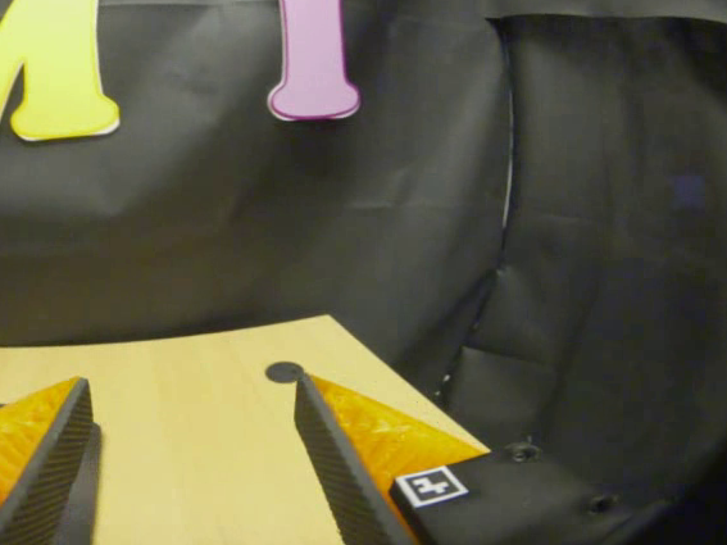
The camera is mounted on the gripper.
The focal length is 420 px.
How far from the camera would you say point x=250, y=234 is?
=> roughly 65.2 centimetres
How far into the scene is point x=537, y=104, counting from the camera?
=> roughly 74.2 centimetres
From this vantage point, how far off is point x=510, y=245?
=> roughly 89.1 centimetres
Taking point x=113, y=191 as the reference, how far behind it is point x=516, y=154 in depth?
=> roughly 31.9 centimetres
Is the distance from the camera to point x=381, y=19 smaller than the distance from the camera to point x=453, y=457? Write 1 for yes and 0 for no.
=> 0
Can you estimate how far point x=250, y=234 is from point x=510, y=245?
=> roughly 57.6 centimetres
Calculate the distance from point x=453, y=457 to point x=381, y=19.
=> roughly 73.5 centimetres
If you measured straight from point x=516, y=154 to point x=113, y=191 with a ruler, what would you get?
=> roughly 78.7 centimetres
